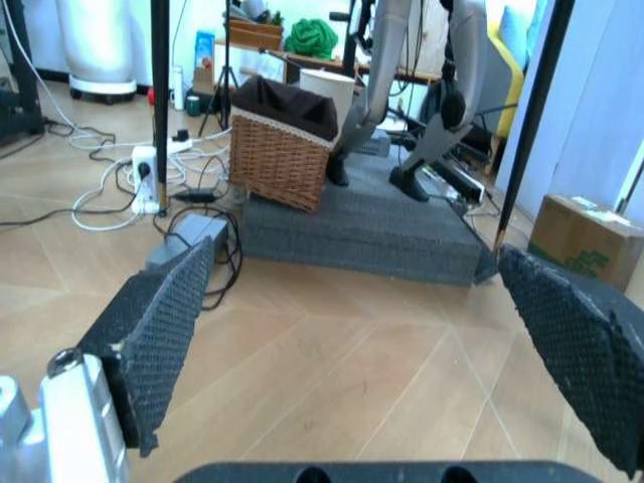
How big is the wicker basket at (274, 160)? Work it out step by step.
Physical size ≈ 28.7 cm
Opposite edges: (231, 146), (324, 177)
Apparent size = √((324 − 231)² + (177 − 146)²) = 98 px
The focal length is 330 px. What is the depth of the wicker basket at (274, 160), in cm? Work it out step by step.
Distance from the camera = focal length × physical size / apparent size = 330 × 28.7 / 98 = 96.6 cm
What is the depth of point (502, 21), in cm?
230.7
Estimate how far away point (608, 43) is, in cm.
135.3
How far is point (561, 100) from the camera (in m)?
1.518
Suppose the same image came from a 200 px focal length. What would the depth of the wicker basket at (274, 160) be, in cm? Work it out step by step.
Distance from the camera = focal length × physical size / apparent size = 200 × 28.7 / 98 = 58.6 cm
